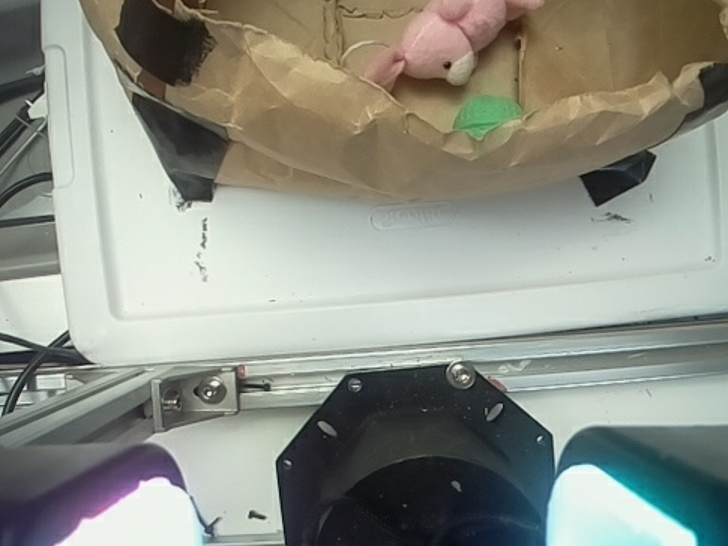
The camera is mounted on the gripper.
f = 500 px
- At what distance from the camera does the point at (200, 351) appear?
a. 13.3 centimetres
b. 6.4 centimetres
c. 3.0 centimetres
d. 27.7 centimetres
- d.
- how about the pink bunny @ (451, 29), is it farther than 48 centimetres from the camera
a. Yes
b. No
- b.
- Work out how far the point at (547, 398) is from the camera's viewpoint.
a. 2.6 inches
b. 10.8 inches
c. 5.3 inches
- b.
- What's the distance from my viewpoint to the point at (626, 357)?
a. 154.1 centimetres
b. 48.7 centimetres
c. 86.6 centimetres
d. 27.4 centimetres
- d.
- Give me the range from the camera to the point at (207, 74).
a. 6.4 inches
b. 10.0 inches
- a.
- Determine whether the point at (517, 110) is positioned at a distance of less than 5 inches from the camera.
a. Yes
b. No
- b.
